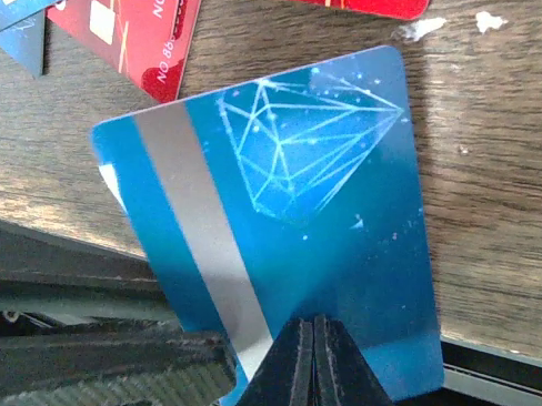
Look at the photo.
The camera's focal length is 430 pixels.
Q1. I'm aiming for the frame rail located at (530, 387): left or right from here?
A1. right

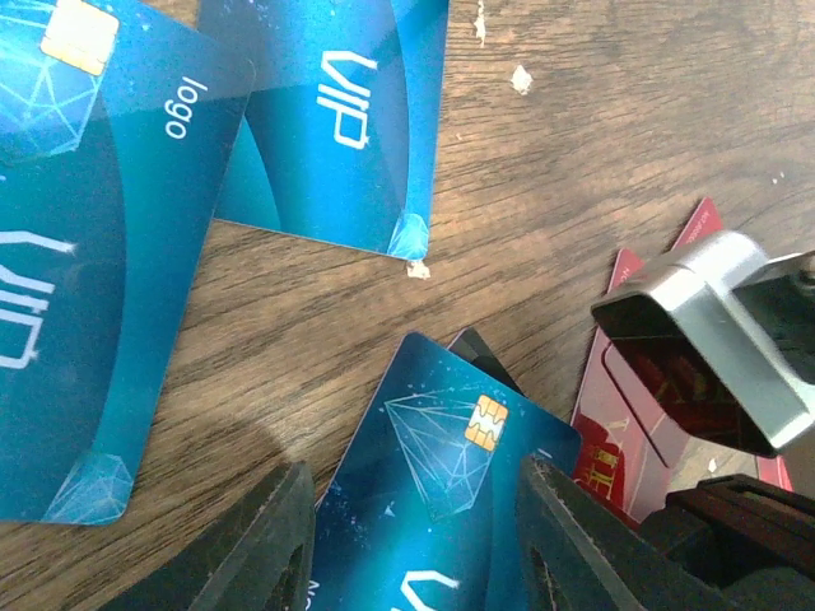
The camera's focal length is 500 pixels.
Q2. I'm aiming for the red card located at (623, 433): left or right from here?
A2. right

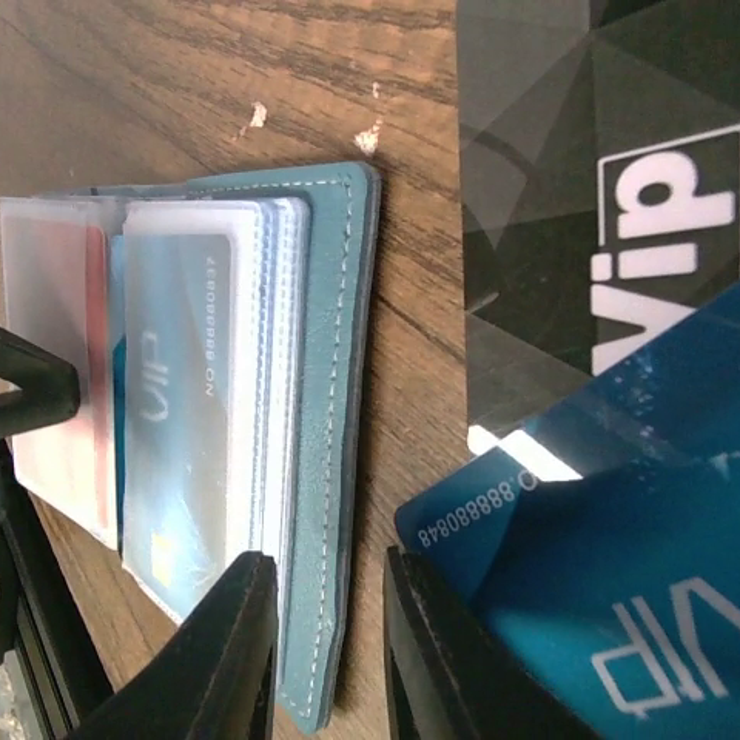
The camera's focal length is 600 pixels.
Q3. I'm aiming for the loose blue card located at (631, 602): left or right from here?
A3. right

